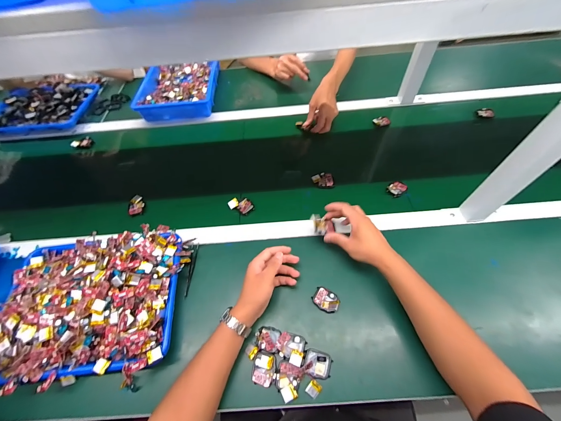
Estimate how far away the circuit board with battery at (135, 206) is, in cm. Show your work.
Endpoints: (136, 194), (136, 215)
Physical size ≈ 5.2 cm
Size in pixels = 215 − 194 = 21 px
Focal length ≈ 250 px
Depth = focal length × physical size / size in pixels = 250 × 5.2 / 21 = 61.9 cm
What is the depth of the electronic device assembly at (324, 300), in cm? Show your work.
Endpoints: (313, 294), (338, 308)
Physical size ≈ 5.4 cm
Size in pixels = √((338 − 313)² + (308 − 294)²) = 29 px
Depth = focal length × physical size / size in pixels = 250 × 5.4 / 29 = 46.6 cm
